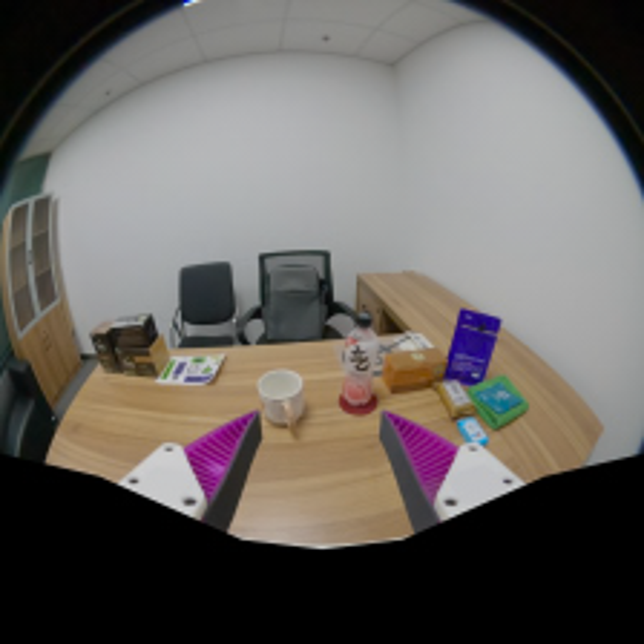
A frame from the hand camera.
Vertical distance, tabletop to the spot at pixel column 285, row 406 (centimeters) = 7
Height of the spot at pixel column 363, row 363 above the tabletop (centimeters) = 13
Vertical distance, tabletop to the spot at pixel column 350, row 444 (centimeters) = 0
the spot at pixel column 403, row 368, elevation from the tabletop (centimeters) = 8
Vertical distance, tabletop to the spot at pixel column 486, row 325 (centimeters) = 17
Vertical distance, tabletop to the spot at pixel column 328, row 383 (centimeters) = 0
